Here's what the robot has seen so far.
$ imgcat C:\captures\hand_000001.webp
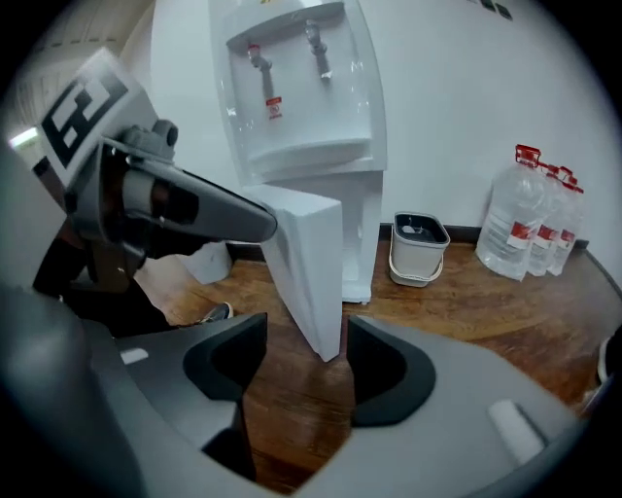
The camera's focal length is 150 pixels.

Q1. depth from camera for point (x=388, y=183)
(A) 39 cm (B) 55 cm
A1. B

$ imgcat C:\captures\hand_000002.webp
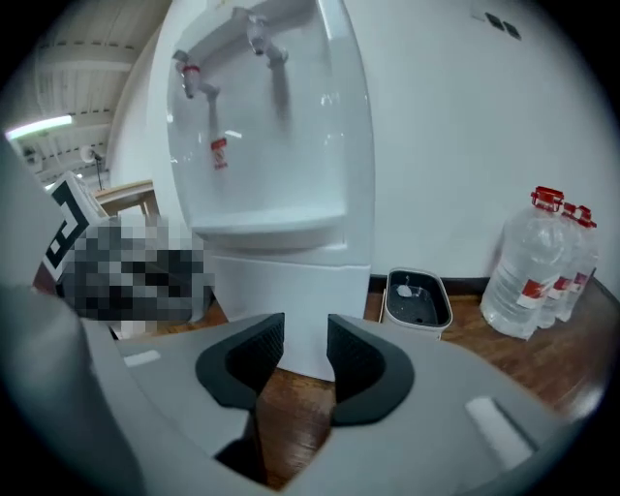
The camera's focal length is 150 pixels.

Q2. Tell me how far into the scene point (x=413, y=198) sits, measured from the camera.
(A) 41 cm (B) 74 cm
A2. A

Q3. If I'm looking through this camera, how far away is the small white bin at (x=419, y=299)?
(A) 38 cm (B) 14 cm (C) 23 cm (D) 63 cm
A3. A

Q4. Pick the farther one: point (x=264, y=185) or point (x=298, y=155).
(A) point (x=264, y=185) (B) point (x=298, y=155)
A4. A

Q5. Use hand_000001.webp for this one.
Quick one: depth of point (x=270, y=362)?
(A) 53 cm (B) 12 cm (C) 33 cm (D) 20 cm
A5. C

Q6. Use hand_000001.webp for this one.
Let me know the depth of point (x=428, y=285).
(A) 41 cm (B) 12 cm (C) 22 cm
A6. A

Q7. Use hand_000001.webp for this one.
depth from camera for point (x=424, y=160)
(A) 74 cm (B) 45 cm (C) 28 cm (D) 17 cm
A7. B

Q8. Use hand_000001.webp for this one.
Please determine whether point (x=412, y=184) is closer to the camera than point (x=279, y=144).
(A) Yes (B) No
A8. B

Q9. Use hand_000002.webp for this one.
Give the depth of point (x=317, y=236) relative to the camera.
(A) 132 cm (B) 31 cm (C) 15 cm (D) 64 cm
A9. C

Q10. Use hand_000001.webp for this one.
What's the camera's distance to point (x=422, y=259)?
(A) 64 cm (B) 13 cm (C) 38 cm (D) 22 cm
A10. C

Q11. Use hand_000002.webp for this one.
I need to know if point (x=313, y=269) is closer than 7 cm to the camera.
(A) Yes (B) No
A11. B

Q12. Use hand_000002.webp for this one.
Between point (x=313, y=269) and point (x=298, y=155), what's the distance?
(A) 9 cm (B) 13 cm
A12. B

